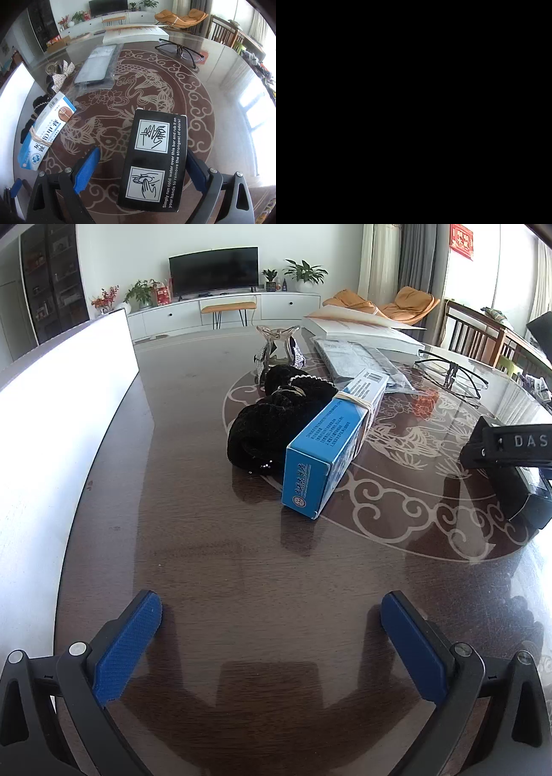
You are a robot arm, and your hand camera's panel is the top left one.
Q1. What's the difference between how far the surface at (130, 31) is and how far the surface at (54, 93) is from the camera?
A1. Something like 80 mm.

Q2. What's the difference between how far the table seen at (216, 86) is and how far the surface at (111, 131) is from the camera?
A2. Something like 38 mm.

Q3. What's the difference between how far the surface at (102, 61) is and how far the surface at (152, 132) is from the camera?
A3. Something like 91 mm.

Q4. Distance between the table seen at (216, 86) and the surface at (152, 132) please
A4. 186 mm or so.

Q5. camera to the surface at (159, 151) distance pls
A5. The camera is 96 mm from the surface at (159, 151).

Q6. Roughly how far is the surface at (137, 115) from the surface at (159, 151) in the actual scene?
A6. Straight line: 44 mm.

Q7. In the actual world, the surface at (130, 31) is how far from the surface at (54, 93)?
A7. I'd say 290 mm.

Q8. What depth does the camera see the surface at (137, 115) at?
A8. It's about 114 mm away.

